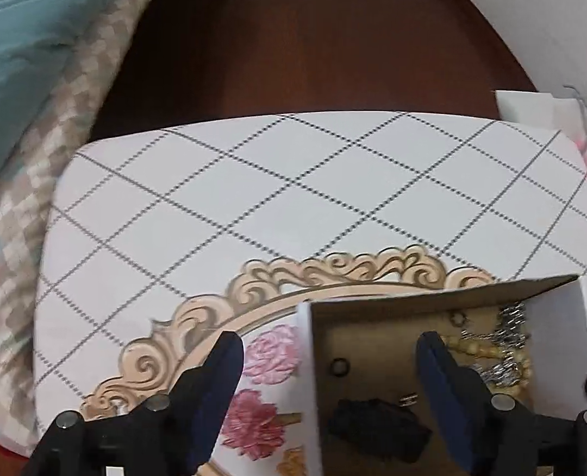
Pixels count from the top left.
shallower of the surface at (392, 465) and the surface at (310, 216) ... the surface at (392, 465)
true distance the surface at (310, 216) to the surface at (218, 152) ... 0.10 metres
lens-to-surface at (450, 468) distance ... 0.17 metres
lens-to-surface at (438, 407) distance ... 0.08 metres
